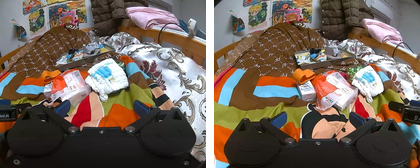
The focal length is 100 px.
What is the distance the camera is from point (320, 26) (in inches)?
43.83

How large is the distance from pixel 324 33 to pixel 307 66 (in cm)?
65.0

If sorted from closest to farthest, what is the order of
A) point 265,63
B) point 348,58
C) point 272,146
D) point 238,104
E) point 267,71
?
point 272,146 → point 238,104 → point 267,71 → point 265,63 → point 348,58

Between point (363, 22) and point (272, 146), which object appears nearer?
point (272, 146)

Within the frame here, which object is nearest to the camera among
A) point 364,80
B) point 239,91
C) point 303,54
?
point 239,91

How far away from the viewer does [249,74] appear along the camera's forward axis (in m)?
0.324

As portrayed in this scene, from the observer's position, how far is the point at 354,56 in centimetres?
53.5

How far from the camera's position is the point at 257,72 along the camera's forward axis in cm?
36.6

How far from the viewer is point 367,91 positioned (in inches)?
12.14

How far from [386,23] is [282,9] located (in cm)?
214.5

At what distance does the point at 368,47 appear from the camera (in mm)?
595

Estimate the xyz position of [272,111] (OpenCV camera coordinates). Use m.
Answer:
(-0.113, 0.056, 0.215)

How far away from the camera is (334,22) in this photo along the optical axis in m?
0.789

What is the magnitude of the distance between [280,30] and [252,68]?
52.2 centimetres

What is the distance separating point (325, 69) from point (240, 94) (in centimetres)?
39.7

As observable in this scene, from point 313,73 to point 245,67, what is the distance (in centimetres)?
31.2

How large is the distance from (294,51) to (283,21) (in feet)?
2.208

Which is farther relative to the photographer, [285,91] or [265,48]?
[265,48]

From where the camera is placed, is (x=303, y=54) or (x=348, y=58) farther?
(x=303, y=54)

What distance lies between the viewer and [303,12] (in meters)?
0.919

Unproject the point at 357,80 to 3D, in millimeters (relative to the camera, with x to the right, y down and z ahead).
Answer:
(142, -32, 327)

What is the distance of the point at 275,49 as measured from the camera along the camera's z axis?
546 millimetres

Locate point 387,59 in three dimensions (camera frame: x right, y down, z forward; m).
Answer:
(0.386, -0.166, 0.419)
